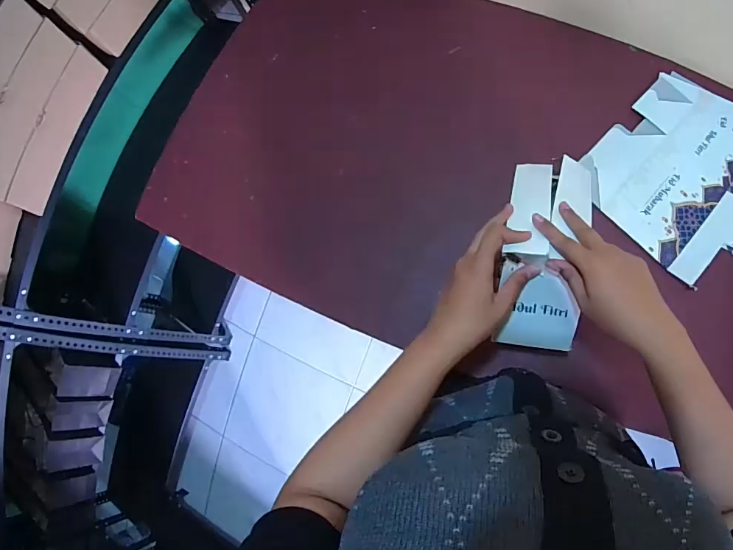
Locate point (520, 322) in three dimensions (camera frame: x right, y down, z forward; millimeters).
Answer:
(174, 55, 492)

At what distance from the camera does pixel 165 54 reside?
1.201m

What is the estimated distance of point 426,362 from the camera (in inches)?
16.91

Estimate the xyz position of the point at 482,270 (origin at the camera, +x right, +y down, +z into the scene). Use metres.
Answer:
(0.111, -0.004, 0.423)

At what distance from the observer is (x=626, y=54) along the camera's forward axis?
0.637m

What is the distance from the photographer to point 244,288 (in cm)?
168.2

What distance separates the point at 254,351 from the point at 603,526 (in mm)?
1490

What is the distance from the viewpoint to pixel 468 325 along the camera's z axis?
426 millimetres

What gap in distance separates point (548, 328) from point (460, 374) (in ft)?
0.604

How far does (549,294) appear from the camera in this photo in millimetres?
464

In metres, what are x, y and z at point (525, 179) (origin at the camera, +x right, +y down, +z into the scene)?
(0.192, -0.118, 0.521)

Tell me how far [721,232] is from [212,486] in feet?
5.850

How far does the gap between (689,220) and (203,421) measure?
165.3cm

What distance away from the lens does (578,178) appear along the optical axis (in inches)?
19.81

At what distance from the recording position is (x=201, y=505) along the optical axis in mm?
1545

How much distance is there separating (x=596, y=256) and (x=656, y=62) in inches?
20.41

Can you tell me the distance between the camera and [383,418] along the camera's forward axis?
0.424 m
